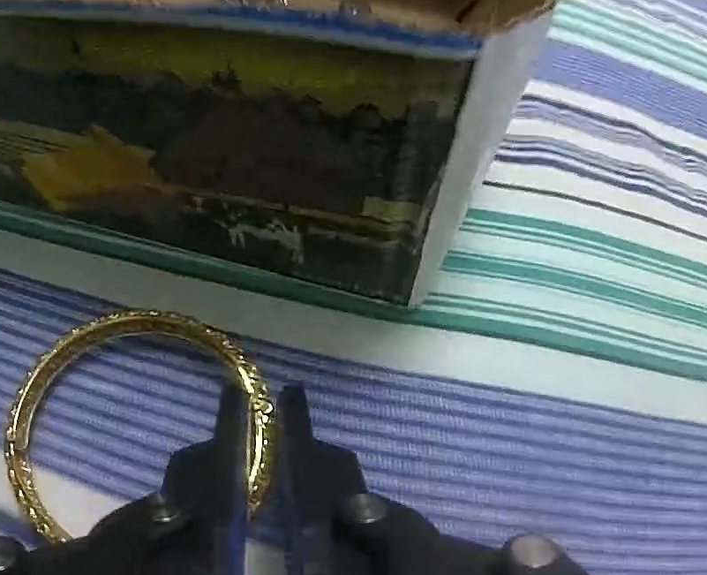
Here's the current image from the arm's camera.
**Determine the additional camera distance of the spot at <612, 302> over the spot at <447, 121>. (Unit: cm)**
It's 6.3 cm farther away.

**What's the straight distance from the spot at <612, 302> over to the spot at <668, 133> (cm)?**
Estimated: 11.9 cm.

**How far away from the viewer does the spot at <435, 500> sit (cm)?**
12.6 cm, roughly.

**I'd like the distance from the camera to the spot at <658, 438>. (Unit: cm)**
13.9 cm, roughly.

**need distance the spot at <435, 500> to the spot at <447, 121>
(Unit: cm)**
~8.7 cm

